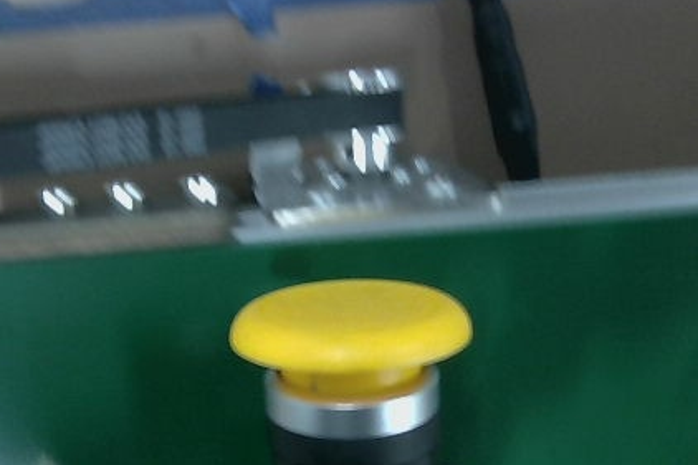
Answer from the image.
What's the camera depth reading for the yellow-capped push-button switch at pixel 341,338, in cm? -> Approximately 12.8 cm.
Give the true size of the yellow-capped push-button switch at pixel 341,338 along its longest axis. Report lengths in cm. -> Roughly 4.2 cm at its longest.
